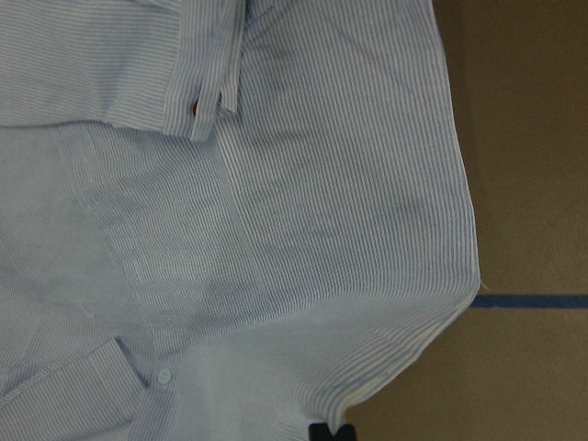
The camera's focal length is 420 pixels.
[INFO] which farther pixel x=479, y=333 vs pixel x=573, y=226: Pixel x=479, y=333.
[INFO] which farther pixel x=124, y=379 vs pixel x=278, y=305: Pixel x=124, y=379.
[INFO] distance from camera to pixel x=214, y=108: 26.4 centimeters.
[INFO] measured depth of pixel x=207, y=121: 26.8 centimeters.
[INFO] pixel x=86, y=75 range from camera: 28.6 centimeters.
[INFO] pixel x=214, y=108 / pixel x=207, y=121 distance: 1.0 centimeters.
